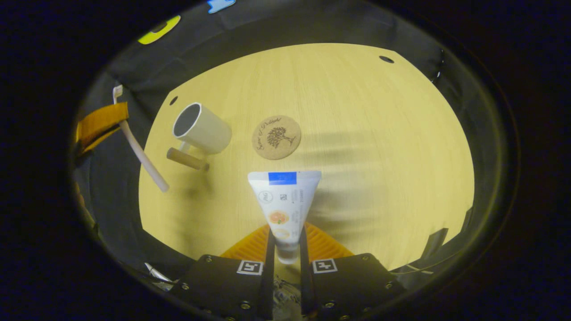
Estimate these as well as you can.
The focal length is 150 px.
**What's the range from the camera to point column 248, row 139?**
About 0.254 m

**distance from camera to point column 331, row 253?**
About 0.085 m

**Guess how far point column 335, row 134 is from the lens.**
About 0.222 m

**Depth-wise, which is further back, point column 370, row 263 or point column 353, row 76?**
Point column 353, row 76

